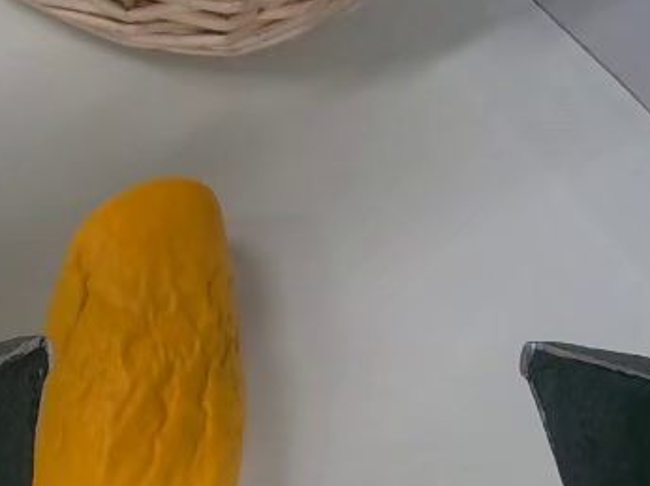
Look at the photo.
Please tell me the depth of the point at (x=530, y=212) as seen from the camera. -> 0.289m
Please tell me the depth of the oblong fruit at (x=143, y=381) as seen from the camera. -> 0.169m
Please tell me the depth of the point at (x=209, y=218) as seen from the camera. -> 0.205m
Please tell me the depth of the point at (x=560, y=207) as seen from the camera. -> 0.295m
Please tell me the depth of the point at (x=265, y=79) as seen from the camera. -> 0.280m
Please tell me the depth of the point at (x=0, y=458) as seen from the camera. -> 0.077m
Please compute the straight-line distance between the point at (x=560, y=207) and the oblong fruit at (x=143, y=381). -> 0.186m
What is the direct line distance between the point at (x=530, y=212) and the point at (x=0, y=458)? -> 0.242m
